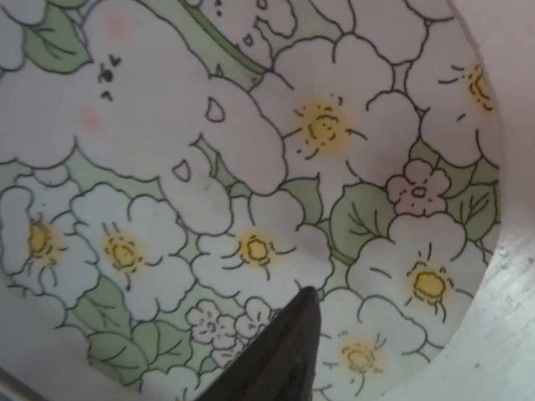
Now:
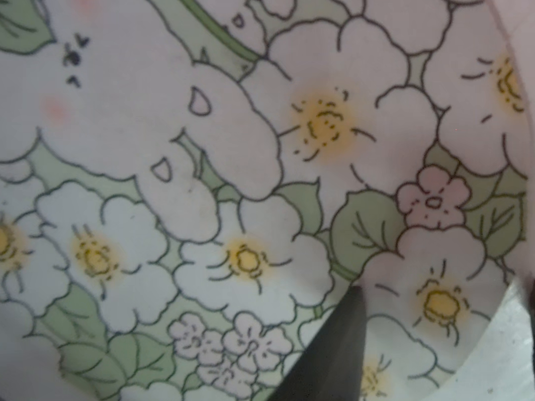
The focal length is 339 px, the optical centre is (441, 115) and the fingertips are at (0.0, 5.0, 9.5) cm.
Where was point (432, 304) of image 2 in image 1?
[421, 284]
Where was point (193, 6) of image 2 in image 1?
[210, 28]
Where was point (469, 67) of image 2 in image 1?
[444, 73]
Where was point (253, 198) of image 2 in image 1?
[262, 194]
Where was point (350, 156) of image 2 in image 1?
[345, 153]
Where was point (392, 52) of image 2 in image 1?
[379, 62]
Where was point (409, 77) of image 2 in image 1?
[393, 83]
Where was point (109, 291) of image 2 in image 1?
[133, 282]
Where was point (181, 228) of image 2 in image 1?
[198, 223]
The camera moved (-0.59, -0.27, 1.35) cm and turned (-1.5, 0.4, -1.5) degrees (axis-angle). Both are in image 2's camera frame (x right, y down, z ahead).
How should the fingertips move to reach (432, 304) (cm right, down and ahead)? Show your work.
In image 1: (421, 284)
Lens distortion: small
With the camera's turn undone = (421, 284) rotated by (1.5, -0.4, 1.5) degrees = (415, 273)
Disparity in y = 273 - 304 = -31 px
Pixels from centre = 273 - 115 = 158 px
Depth = (focal length × move down - pixels from centre × move ahead) / disparity = (339 × (-0.27) - 158 × 1.35) / (-31) = (-91.53 - 213.3) / (-31) = -304.83 / (-31) = 9.8 cm
Right of the camera ≈ -0.3 cm
Down from the camera ≈ 5.1 cm
Offset = (right, down, depth) - fingertips = (-0.3, 5.1, 9.8) - (0.0, 5.0, 9.5) = (-0.3, 0.1, 0.3) cm
Is that point where the fingertips would close? yes
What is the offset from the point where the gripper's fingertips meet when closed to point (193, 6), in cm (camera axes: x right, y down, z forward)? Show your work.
In image 1: (210, 28)
Lens distortion: small
With the camera's turn undone = (210, 28) rotated by (1.5, -0.4, 1.5) degrees = (207, 12)
Disparity in x = 207 - 193 = 14 px
Pixels from centre = 207 - 441 = -234 px
Depth = (focal length × move right - pixels from centre × move ahead) / disparity = (339 × (-0.59) - (-234) × 1.35) / 14 = (-200.01 - (-315.9)) / 14 = 115.89 / 14 = 8.3 cm
Right of the camera ≈ -6.1 cm
Down from the camera ≈ -2.5 cm
Offset = (right, down, depth) - fingertips = (-6.1, -2.5, 8.3) - (0.0, 5.0, 9.5) = (-6.1, -7.5, -1.2) cm
Is that point where the fingertips would close? no
